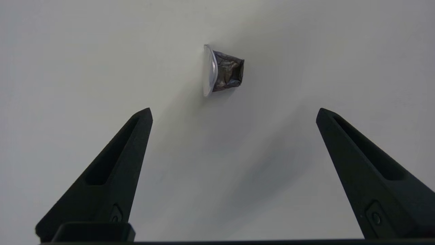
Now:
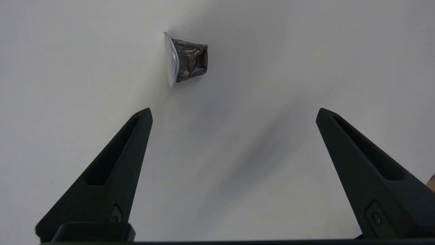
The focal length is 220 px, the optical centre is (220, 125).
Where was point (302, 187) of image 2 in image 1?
[327, 214]
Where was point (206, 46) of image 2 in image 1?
[243, 60]
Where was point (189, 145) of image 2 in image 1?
[214, 158]
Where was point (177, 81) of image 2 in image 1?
[213, 90]
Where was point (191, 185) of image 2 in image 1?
[211, 200]
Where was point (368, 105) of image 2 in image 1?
[403, 130]
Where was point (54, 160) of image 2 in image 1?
[81, 162]
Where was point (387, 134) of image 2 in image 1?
[424, 163]
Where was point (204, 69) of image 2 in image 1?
[238, 81]
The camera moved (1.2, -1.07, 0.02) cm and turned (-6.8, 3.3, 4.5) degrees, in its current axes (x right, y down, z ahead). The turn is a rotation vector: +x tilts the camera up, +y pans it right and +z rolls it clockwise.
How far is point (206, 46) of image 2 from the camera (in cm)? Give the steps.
Match in image 1: (243, 60)
Lens distortion: small
Without the rotation = (243, 60) rotated by (6.8, -3.3, -4.5) degrees = (225, 30)
Disparity in x = 225 - 206 = 19 px
Pixels from centre = 225 - 220 = 5 px
Depth = (focal length * move right - pixels from centre * move ahead) / disparity = (220 * 1.2 - 5 * 0.02) / 19 = (264 - 0.1) / 19 = 263.9 / 19 = 13.9 cm
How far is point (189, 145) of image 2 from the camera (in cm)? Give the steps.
Match in image 1: (214, 158)
Lens distortion: small
Without the rotation = (214, 158) rotated by (6.8, -3.3, -4.5) degrees = (203, 133)
Disparity in x = 203 - 189 = 14 px
Pixels from centre = 203 - 220 = -17 px
Depth = (focal length * move right - pixels from centre * move ahead) / disparity = (220 * 1.2 - (-17) * 0.02) / 14 = (264 - (-0.34)) / 14 = 264.34 / 14 = 18.9 cm
